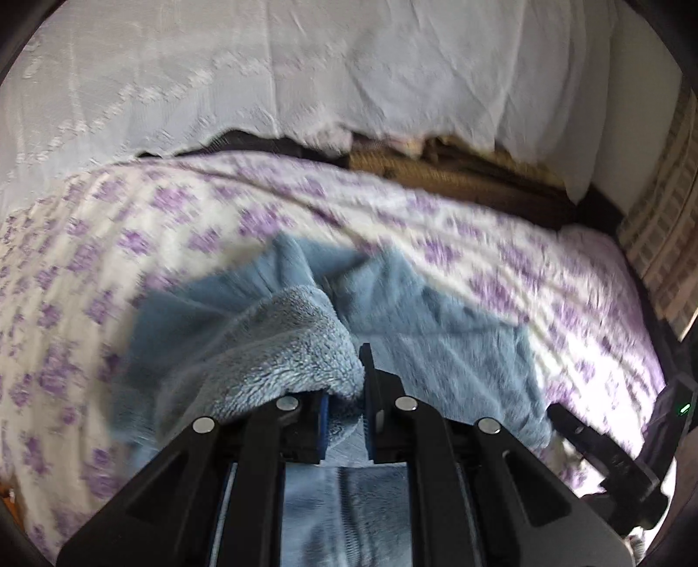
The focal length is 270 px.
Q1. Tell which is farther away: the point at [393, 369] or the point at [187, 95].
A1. the point at [187, 95]

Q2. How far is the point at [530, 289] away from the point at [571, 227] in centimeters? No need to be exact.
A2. 41 centimeters

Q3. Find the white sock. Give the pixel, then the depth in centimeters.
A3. not in the image

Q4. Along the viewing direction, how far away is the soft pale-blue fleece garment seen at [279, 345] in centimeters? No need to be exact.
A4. 9 centimeters

